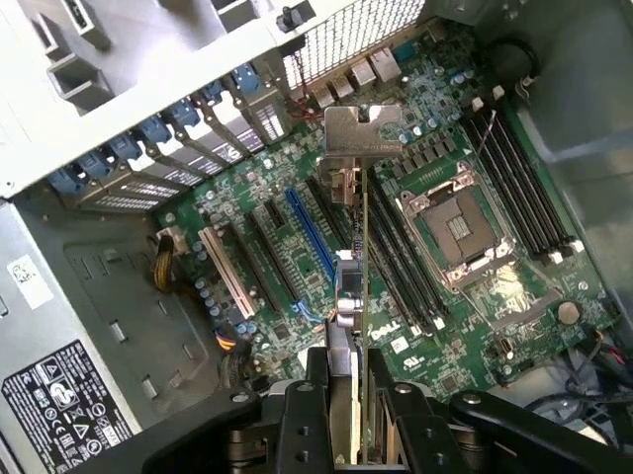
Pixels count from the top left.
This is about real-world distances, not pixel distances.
Query: Work out how far pixel [621, 223] is from pixel [476, 345]. Roughly is fine.
Result: ~148 mm
Query: What's the distance from my viewpoint to pixel [438, 370]? Roughly is fine.
Result: ~347 mm
Query: Which is further into the scene, pixel [49, 417] or pixel [621, 223]?
Result: Pixel [621, 223]
Query: Depth to pixel [476, 345], please. Roughly is fine.
Result: ~345 mm
